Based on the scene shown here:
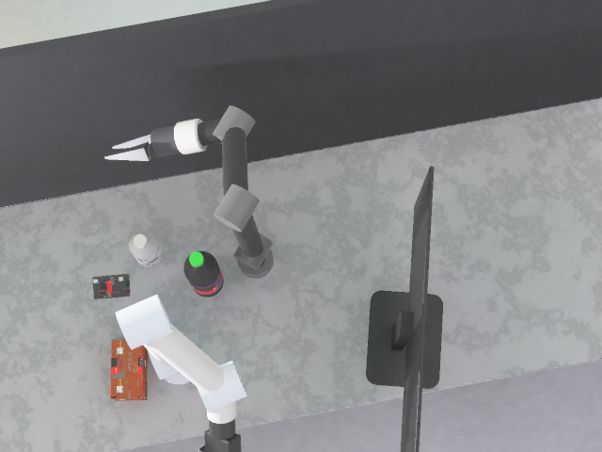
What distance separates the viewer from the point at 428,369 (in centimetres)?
279.2

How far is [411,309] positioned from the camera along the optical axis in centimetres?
262.1

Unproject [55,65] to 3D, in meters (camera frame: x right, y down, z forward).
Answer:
(-0.516, -0.338, 2.545)

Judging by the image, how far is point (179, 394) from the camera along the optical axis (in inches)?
109.95

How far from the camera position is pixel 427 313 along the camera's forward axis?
2819mm

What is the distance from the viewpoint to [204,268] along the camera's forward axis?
2612mm

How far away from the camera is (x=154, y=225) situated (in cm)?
287.4

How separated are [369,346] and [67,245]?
29.59 inches

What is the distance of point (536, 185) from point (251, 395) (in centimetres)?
84.2

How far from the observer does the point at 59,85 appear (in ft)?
8.741

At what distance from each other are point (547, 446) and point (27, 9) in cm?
201.7

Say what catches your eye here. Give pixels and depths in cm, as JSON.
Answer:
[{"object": "card", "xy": [111, 286], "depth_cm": 284.3}]

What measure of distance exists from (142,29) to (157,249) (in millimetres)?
548

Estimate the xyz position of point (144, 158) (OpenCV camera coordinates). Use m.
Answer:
(-0.322, -0.138, 2.488)

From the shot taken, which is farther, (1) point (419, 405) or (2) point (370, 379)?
(2) point (370, 379)

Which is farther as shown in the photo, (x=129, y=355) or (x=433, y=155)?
(x=433, y=155)

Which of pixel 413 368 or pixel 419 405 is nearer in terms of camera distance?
pixel 419 405

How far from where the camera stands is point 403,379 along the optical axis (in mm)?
2788
